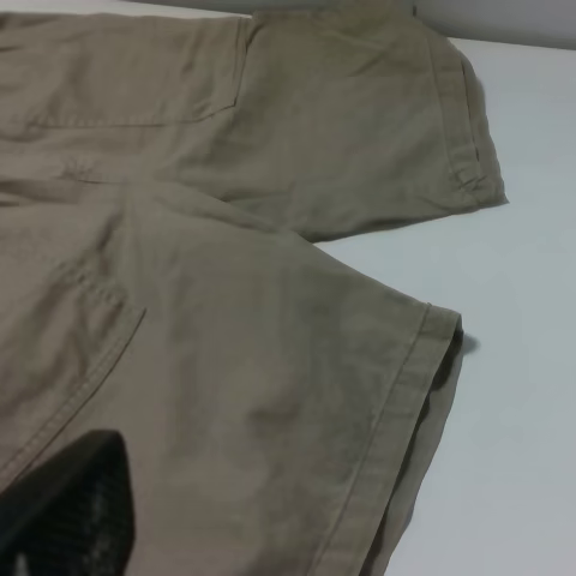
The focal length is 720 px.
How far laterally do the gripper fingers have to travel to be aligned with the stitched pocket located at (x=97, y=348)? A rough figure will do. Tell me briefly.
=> Estimate: 167 mm left.
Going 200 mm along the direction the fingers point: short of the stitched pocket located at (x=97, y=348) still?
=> Yes
